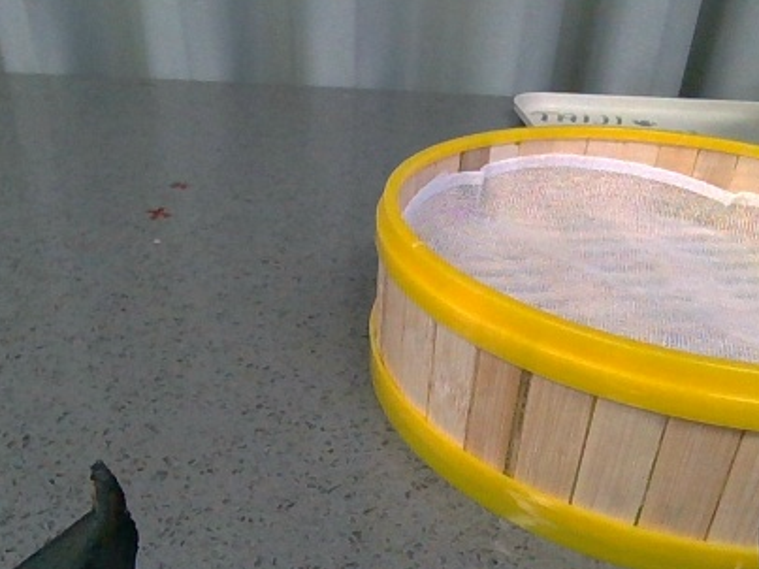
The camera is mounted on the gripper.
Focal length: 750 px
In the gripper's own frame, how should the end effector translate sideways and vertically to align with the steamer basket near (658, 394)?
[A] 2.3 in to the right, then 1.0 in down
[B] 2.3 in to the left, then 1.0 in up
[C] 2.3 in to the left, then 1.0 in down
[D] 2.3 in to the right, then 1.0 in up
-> [A]
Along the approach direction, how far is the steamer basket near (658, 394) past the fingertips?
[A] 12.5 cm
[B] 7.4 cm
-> [B]
